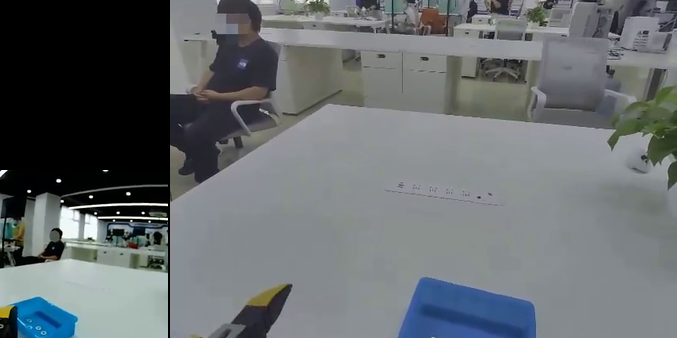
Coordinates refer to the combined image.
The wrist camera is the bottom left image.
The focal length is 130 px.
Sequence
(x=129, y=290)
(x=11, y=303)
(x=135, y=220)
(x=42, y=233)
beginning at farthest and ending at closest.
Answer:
(x=135, y=220), (x=42, y=233), (x=129, y=290), (x=11, y=303)

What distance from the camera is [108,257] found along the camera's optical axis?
9.557 feet

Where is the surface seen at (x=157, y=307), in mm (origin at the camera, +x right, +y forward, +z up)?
(277, 431, -214)

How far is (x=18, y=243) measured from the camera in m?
2.476

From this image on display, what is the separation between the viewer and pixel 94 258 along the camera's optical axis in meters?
4.238

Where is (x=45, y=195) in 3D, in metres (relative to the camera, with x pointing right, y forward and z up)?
(-1.273, 3.962, 1.899)

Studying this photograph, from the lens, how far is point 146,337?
279mm

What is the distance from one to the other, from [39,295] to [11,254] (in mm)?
2134

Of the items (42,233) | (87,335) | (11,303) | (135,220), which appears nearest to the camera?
(87,335)

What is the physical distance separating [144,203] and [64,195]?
9.524ft

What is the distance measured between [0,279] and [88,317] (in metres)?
0.533

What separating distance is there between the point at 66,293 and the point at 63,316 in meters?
0.244

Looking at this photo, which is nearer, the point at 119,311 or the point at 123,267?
the point at 119,311

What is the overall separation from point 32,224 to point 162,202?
16.037 feet

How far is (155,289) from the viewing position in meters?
0.625

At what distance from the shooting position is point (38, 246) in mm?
4207

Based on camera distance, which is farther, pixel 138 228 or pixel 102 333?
pixel 138 228

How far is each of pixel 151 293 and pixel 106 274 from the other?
1.248 feet

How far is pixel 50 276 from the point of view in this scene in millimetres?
798

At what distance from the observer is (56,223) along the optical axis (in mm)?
4491

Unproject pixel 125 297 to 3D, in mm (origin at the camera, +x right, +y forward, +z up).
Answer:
(177, 547, -194)

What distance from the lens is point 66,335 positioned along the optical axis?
27.4 cm
